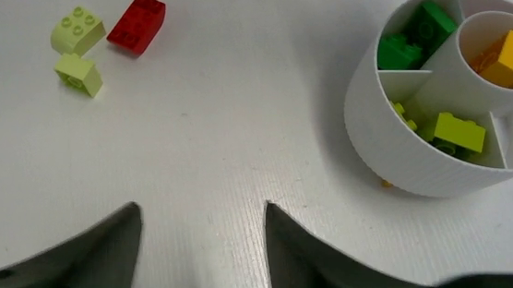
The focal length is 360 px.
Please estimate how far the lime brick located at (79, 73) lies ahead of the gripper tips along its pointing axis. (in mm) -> 189mm
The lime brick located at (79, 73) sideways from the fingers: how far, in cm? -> 11.9cm to the left
